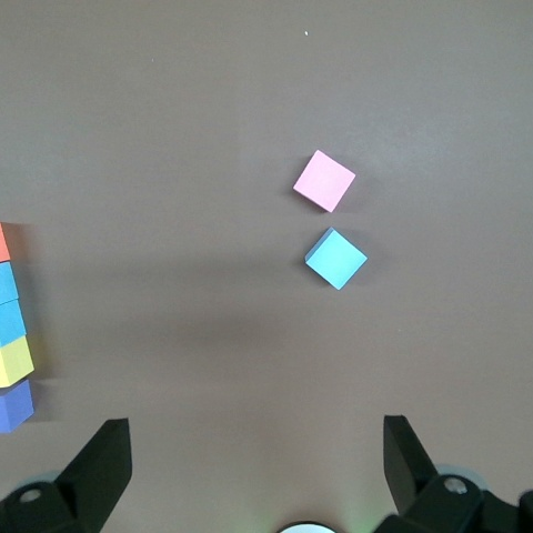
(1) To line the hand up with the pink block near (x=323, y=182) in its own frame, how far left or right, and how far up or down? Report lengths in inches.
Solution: right: 2.6, up: 4.9
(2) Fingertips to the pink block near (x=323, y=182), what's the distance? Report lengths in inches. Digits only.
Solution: 17.7
